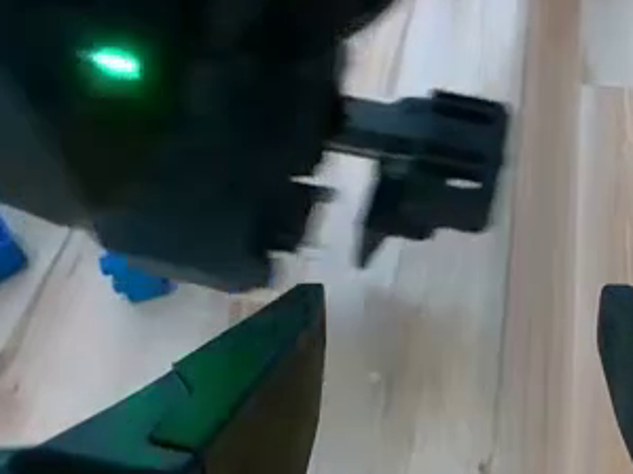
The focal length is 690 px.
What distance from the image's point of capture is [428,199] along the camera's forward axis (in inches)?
9.04

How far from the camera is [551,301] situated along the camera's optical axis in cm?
31.5

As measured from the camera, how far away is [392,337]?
31.6cm

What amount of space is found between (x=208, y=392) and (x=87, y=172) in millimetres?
82

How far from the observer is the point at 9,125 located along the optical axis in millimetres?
133

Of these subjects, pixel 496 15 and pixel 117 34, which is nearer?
pixel 117 34

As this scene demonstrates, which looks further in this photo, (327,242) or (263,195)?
(327,242)

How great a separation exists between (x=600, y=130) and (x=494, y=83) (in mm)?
71

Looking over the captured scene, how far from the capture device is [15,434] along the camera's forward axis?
1.035 feet

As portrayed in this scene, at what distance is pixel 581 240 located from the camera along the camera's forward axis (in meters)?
0.332

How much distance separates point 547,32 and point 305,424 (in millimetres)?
398

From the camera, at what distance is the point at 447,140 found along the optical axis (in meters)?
0.234

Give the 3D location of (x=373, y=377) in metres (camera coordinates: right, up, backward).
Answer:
(0.026, -0.062, -0.306)

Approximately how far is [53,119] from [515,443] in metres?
0.225

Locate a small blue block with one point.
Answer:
[134, 276]

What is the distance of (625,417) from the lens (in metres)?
0.092

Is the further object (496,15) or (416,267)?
(496,15)

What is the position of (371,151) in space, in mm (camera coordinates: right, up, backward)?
(20, 31, -246)
